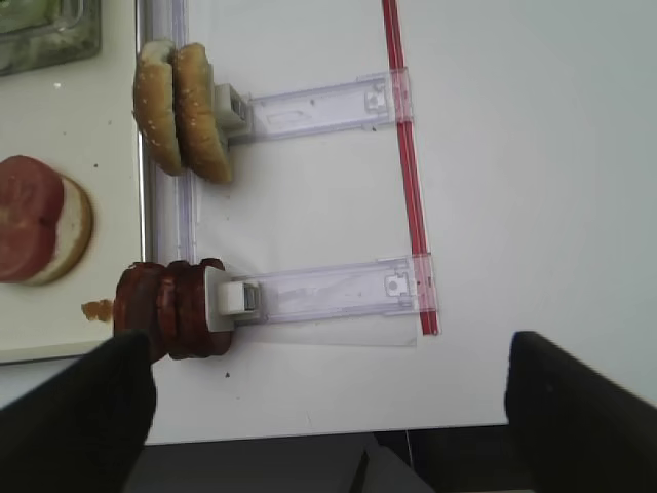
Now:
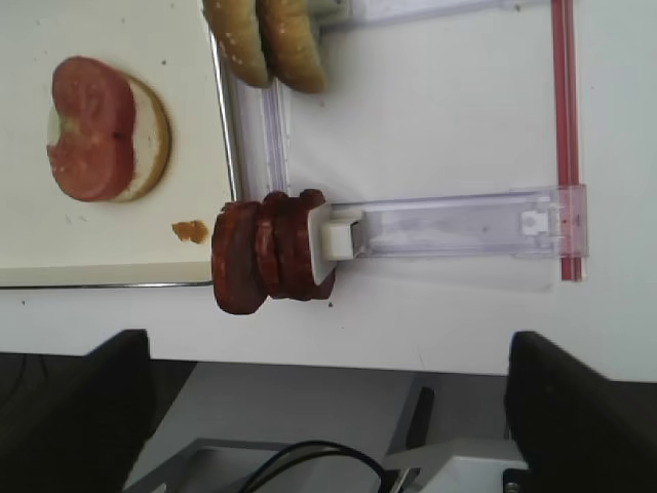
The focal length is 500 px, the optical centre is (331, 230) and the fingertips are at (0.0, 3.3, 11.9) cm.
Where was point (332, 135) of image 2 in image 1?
[235, 221]
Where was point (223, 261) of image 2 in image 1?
[125, 304]
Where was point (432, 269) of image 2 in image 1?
[318, 332]
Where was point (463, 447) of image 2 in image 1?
out of view
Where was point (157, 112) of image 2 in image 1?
[83, 203]
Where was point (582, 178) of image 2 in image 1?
[429, 248]
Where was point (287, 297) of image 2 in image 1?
[186, 357]
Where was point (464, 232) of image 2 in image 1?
[343, 297]
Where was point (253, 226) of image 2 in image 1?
[156, 282]
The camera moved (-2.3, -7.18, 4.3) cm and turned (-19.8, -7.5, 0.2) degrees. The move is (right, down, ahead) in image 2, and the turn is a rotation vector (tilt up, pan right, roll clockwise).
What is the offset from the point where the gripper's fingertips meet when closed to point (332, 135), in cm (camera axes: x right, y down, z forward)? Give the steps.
Same point in image 1: (235, 221)
Lens distortion: small
Without the rotation = (235, 221) rotated by (19.8, 7.5, -0.2) degrees = (298, 41)
Shift in y = 41 - 135 = -94 px
Pixels from centre = 41 - 230 = -189 px
Depth = (focal length * move down - pixels from centre * move ahead) / shift = (500 * (-7.18) - (-189) * 4.3) / (-94) = (-3590 - (-812.7)) / (-94) = -2777.3 / (-94) = 29.5 cm
Right of the camera = (x - centre x) * depth / focal length = (332 - 331) * 29.5 / 500 = 0.1 cm
Down from the camera = (y - centre y) * depth / focal length = (135 - 230) * 29.5 / 500 = -5.6 cm
From the fingertips = (right, down, depth) - fingertips = (0.1, -5.6, 29.5) - (0.0, 3.3, 11.9) = (0.1, -8.9, 17.6) cm
Between the fingers? no
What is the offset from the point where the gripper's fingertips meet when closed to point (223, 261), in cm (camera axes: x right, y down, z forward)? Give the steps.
Same point in image 1: (125, 304)
Lens distortion: small
Without the rotation = (125, 304) rotated by (19.8, 7.5, -0.2) degrees = (197, 130)
Shift in y = 130 - 261 = -131 px
Pixels from centre = 130 - 230 = -100 px
Depth = (focal length * move down - pixels from centre * move ahead) / shift = (500 * (-7.18) - (-100) * 4.3) / (-131) = (-3590 - (-430)) / (-131) = -3160 / (-131) = 24.1 cm
Right of the camera = (x - centre x) * depth / focal length = (223 - 331) * 24.1 / 500 = -5.2 cm
Down from the camera = (y - centre y) * depth / focal length = (261 - 230) * 24.1 / 500 = 1.5 cm
From the fingertips = (right, down, depth) - fingertips = (-5.2, 1.5, 24.1) - (0.0, 3.3, 11.9) = (-5.2, -1.8, 12.2) cm
Between the fingers? no
